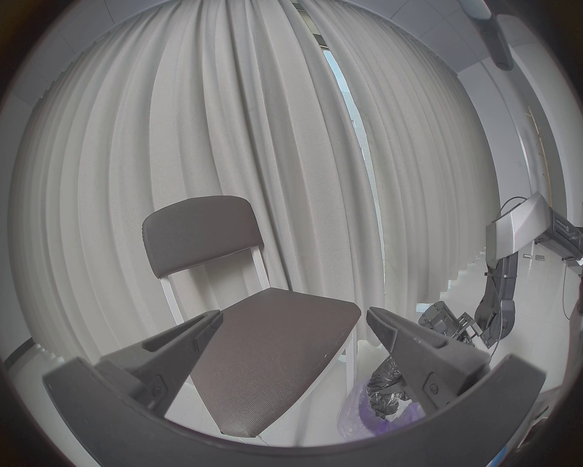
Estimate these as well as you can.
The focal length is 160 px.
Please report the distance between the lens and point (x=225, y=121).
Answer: 52.2 centimetres
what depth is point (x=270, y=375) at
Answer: 19.9 centimetres
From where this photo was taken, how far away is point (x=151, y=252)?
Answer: 33.8 centimetres
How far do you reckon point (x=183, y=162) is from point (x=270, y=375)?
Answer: 69.3 centimetres
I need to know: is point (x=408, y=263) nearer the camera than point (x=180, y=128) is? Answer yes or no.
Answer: no
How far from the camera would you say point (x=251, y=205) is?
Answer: 55.6 centimetres
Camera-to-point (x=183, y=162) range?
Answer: 50.0 centimetres
